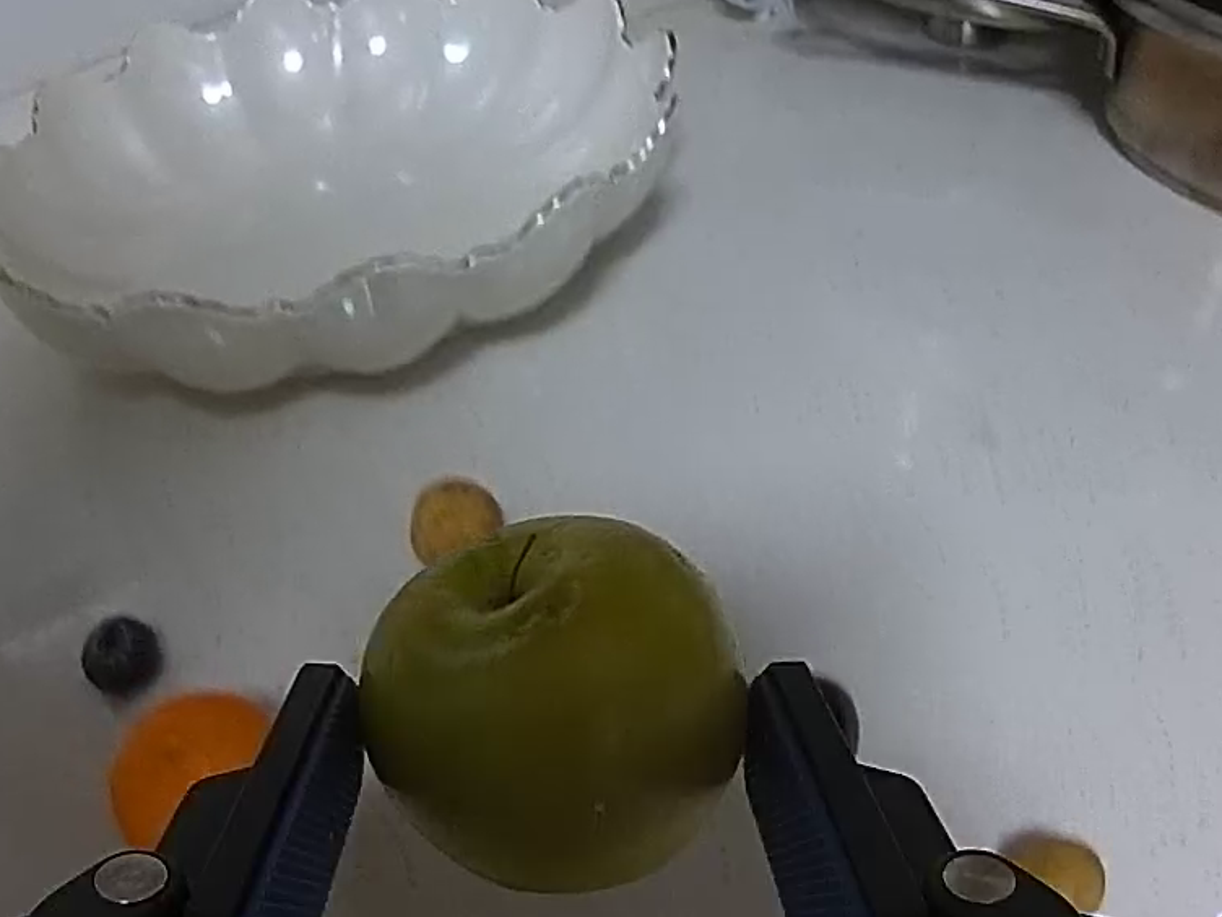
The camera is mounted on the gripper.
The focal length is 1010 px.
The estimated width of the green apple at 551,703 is 44 millimeters.
